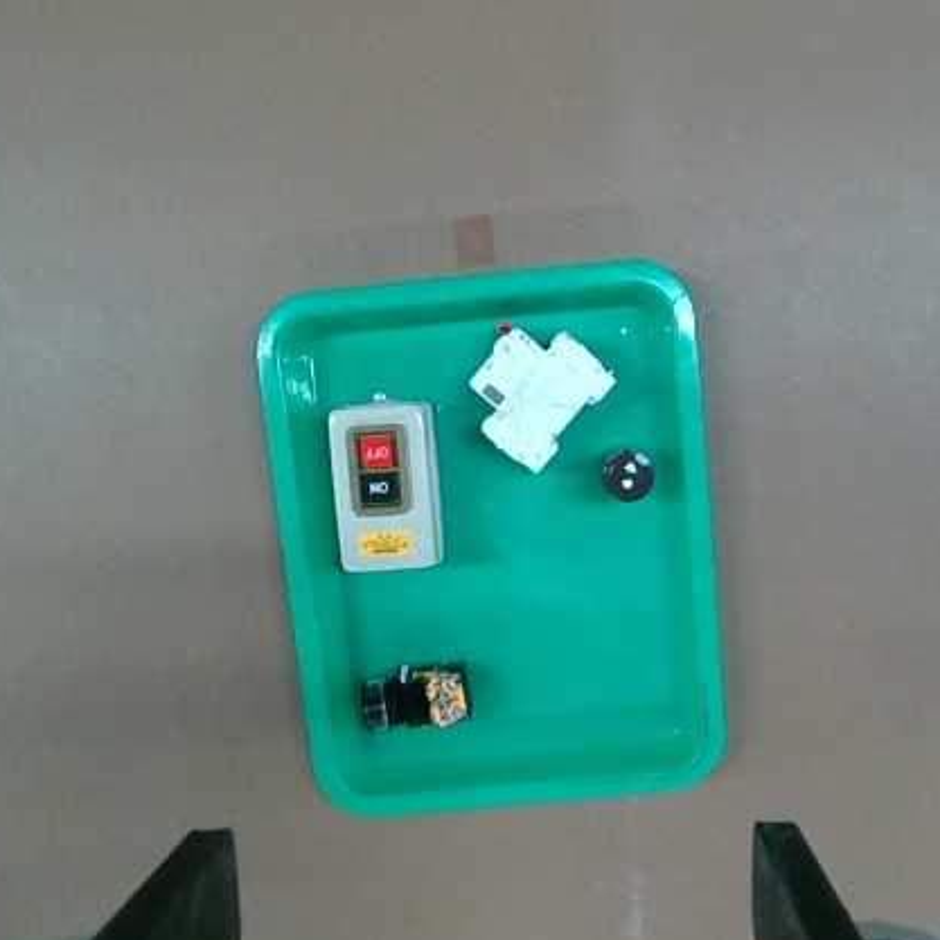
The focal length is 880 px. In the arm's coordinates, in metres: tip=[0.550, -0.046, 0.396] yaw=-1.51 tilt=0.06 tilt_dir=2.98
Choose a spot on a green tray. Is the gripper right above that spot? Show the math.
Green tray: at (503, 605)
Where the gripper would land: (547, 517)
Error right in the image ≈ -0.029 m
Error up in the image ≈ -0.056 m
Image right, in the arm's axes = (cos(yaw), sin(yaw)) = (cos(-1.51), sin(-1.51)) = (0.061, -0.998)
Image up, in the arm's axes = (-sin(yaw), cos(yaw)) = (0.998, 0.061)
Move = error right × image right + error up × image up = -0.029 × (0.061, -0.998) + (-0.056) × (0.998, 0.061) = (-0.058, 0.026) m
New position = tip + move = (0.550, -0.046) + (-0.058, 0.026) = (0.492, -0.020) m
Length of the move = √((-0.058)² + 0.026²) = 0.064 m
Lined up (within 0.02 m)? 0.064 ≥ 0.02, so no
